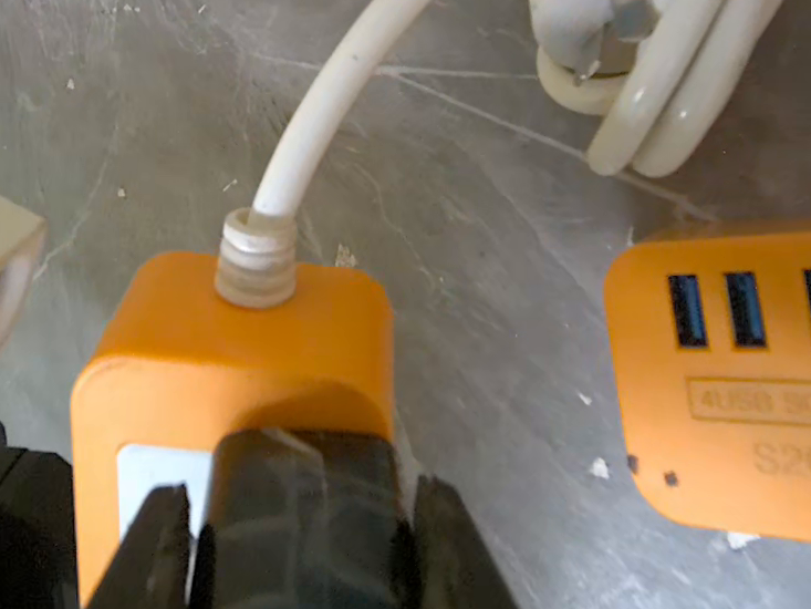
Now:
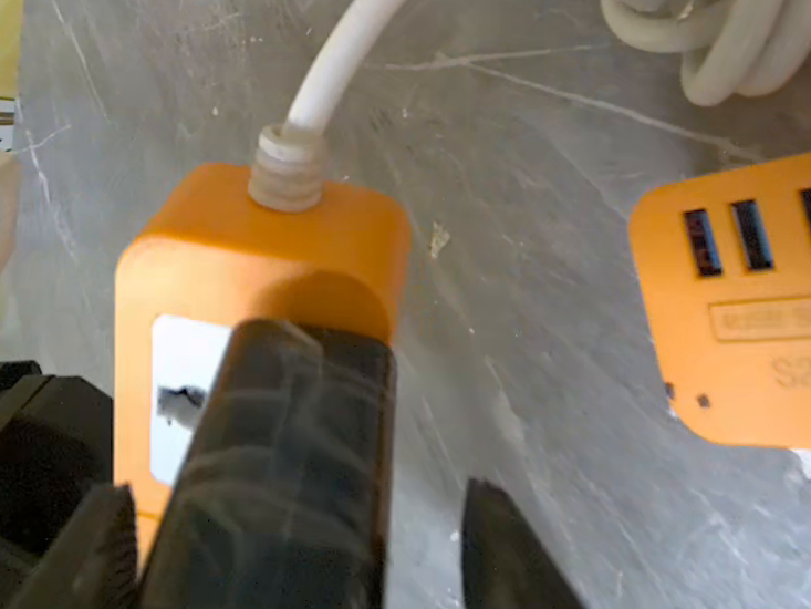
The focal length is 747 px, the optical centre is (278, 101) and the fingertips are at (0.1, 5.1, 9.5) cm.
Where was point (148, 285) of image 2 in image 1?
[112, 408]
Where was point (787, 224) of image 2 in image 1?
[786, 302]
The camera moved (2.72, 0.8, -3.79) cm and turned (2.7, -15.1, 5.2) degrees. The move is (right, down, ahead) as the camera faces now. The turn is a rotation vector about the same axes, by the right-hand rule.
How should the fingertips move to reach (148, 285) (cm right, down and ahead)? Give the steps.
In image 1: (112, 408)
Lens distortion: small
Corrected for the turn = (112, 408) rotated by (-2.7, 15.1, -5.2) degrees = (340, 449)
Disparity in x = 340 - 148 = 192 px
Pixels from centre = 340 - 278 = 62 px
Depth = (focal length * move right - pixels from centre * move ahead) / disparity = (747 * 2.72 - 62 * (-3.79)) / 192 = (2031.84 - (-234.98)) / 192 = 2266.82 / 192 = 11.8 cm
Right of the camera: about -2.1 cm
Down from the camera: about 2.7 cm
Offset = (right, down, depth) - fingertips = (-2.1, 2.7, 11.8) - (0.1, 5.1, 9.5) = (-2.2, -2.4, 2.3) cm
Between the fingers? no
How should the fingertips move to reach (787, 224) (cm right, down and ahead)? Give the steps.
In image 1: (786, 302)
Lens distortion: small
Corrected for the turn = (786, 302) rotated by (-2.7, 15.1, -5.2) degrees = (1185, 330)
Disparity in x = 1185 - 787 = 398 px
Pixels from centre = 1185 - 278 = 907 px
Depth = (focal length * move right - pixels from centre * move ahead) / disparity = (747 * 2.72 - 907 * (-3.79)) / 398 = (2031.84 - (-3437.53)) / 398 = 5469.37 / 398 = 13.7 cm
Right of the camera: about 9.3 cm
Down from the camera: about 2.1 cm
Offset = (right, down, depth) - fingertips = (9.3, 2.1, 13.7) - (0.1, 5.1, 9.5) = (9.2, -3.0, 4.2) cm
Between the fingers? no
